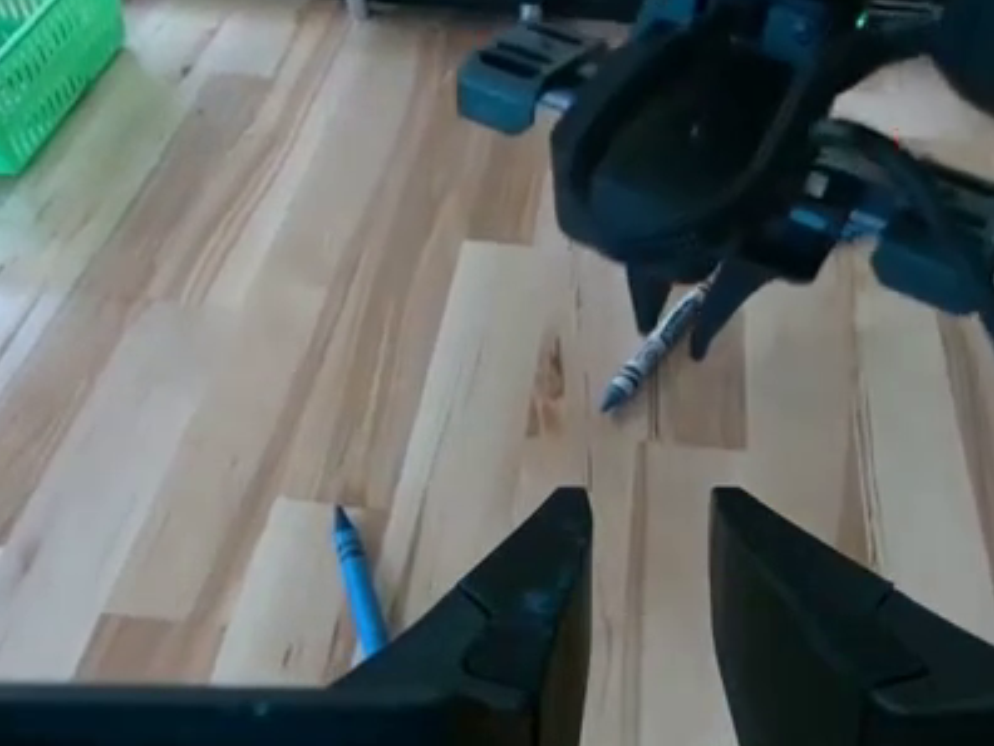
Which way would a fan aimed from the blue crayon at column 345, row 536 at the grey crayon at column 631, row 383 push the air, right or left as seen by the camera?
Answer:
Right
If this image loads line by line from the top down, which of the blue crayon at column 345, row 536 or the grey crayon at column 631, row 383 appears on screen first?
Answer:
The grey crayon
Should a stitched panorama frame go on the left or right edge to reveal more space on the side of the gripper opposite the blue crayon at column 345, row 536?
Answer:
Right
